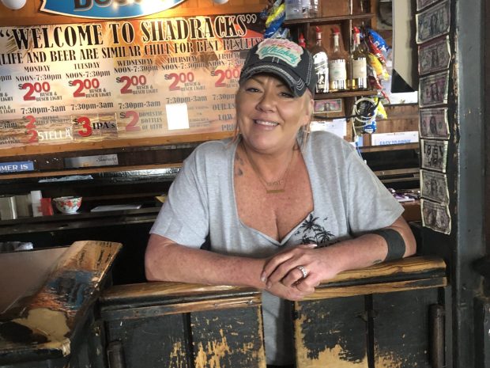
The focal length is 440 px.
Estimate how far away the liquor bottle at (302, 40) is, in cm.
296.7
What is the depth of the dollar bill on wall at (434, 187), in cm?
113.4
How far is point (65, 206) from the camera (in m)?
3.24
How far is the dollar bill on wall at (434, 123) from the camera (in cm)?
110.7
